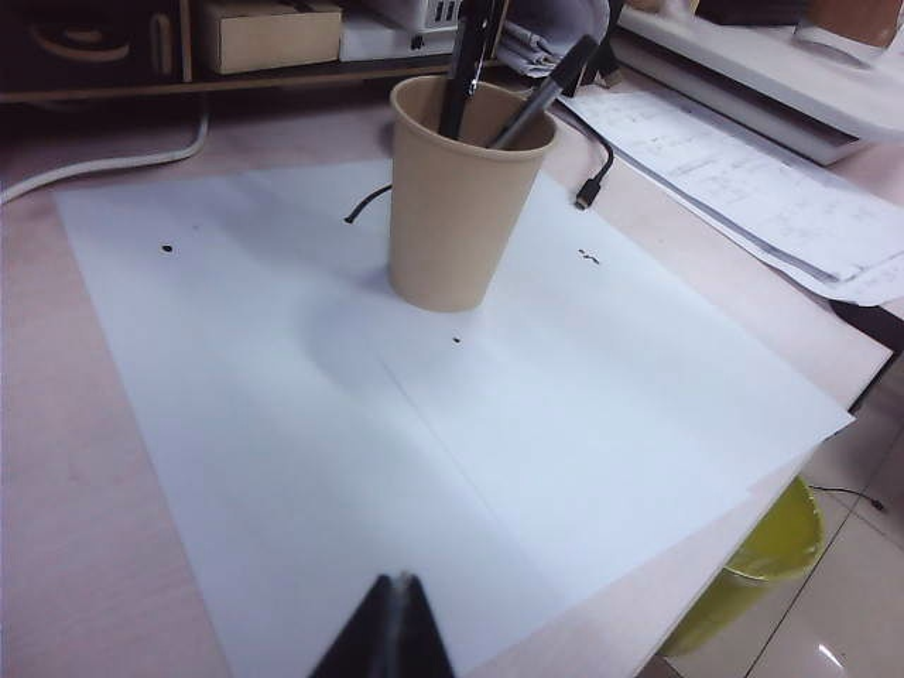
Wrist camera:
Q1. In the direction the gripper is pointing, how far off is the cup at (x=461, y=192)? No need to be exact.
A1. ~8 in

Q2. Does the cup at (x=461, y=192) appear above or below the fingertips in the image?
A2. above

